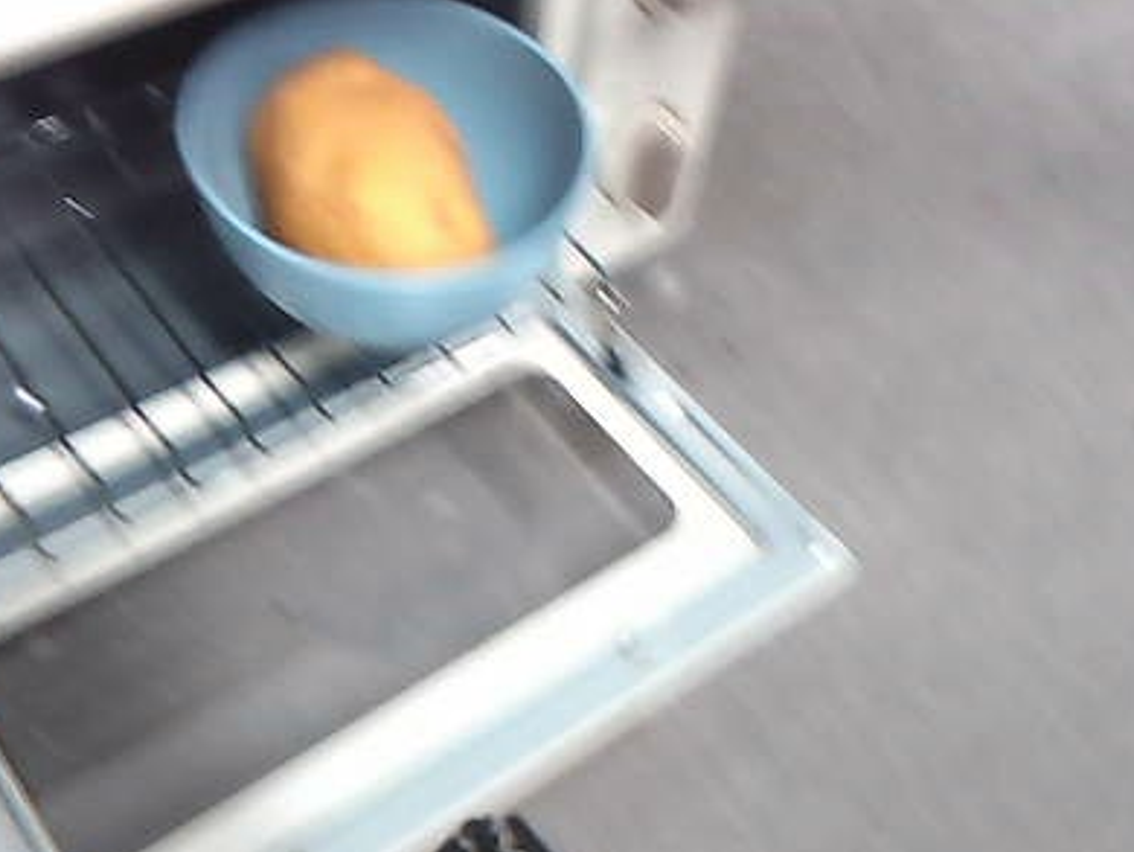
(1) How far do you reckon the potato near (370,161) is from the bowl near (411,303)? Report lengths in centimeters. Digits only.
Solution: 4.5
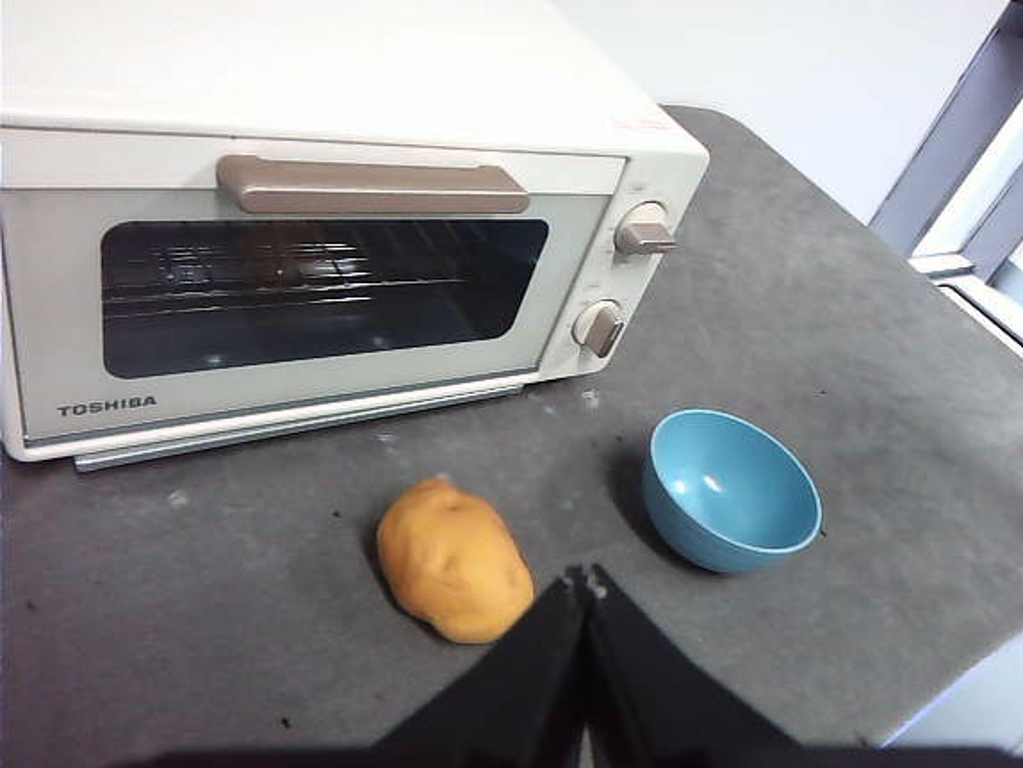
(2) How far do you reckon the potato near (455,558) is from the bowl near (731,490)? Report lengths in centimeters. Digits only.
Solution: 23.4
